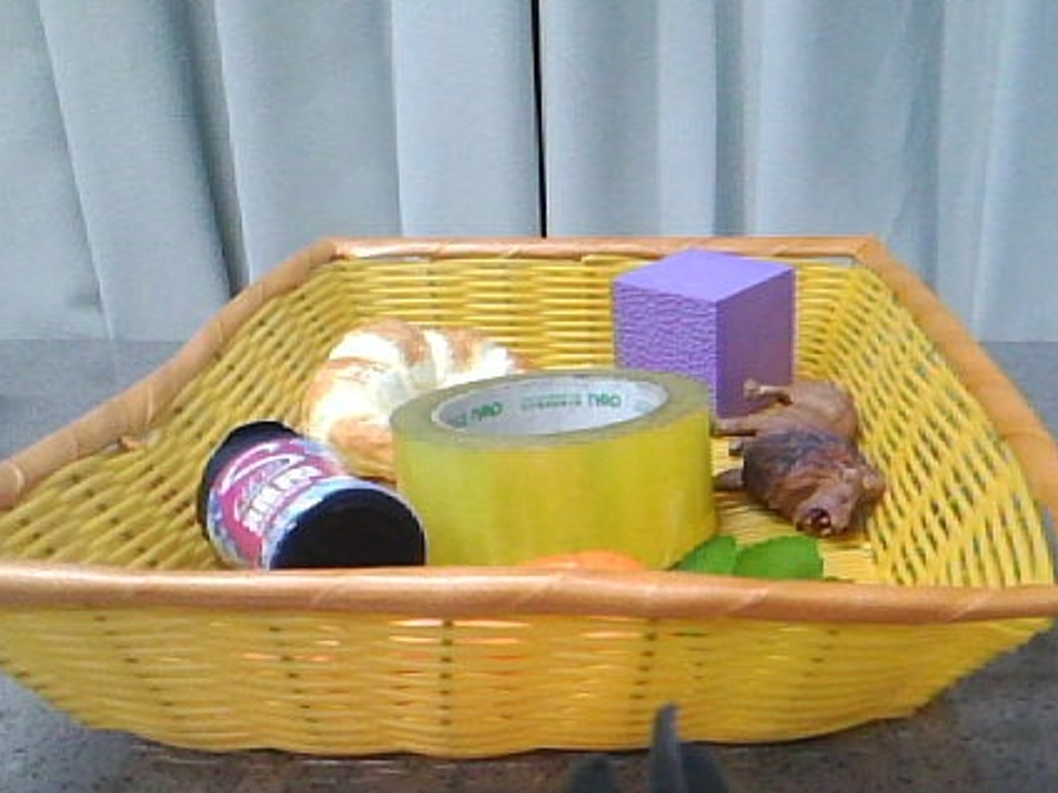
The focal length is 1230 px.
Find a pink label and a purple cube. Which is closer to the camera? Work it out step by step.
Pink label: pixel (305, 504), depth: about 34.6 cm
Purple cube: pixel (707, 325), depth: about 51.5 cm
Compare the depths: 34.6 < 51.5
Closer to the camera: pink label
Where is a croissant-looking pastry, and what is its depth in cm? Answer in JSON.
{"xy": [385, 377], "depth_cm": 49.6}
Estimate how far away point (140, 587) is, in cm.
26.2
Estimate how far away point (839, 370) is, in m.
0.569
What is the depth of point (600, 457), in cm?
37.7
